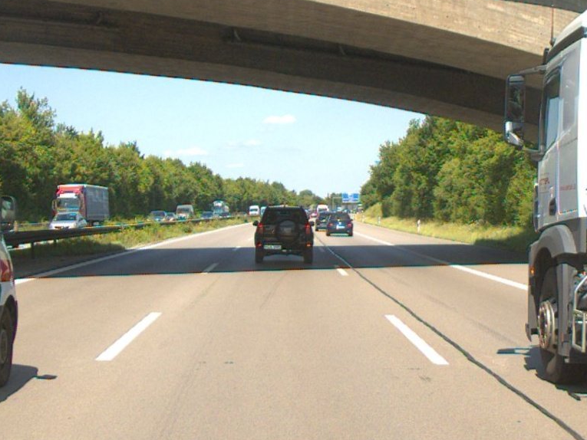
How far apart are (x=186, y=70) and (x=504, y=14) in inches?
474

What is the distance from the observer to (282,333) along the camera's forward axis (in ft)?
51.2

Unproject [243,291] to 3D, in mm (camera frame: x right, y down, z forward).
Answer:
(-947, 1301, 23571)

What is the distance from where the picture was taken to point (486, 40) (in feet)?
112

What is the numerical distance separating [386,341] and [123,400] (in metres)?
5.43

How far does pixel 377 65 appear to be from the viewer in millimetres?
45818

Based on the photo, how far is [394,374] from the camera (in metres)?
11.8

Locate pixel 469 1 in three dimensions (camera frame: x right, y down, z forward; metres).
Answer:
(4.81, -5.68, 33.69)

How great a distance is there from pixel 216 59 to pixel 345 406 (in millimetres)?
31279

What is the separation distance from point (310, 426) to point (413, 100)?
4160 cm

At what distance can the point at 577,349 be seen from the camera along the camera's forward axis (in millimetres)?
10389

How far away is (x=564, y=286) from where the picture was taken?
11.1 m

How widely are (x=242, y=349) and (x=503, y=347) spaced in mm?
2998

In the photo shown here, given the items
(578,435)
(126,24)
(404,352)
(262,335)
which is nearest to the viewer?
(578,435)

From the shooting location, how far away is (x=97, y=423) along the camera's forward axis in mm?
8944

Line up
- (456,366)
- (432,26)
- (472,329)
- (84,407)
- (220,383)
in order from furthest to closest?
(432,26)
(472,329)
(456,366)
(220,383)
(84,407)

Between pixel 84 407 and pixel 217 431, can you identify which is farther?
pixel 84 407

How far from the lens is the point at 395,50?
37949mm

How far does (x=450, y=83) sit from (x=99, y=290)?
91.8ft

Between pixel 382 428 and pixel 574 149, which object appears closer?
pixel 382 428

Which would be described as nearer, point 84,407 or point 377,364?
point 84,407

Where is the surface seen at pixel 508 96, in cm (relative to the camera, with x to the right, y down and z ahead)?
(899, -495, 5172)

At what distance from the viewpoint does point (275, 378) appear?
11348mm
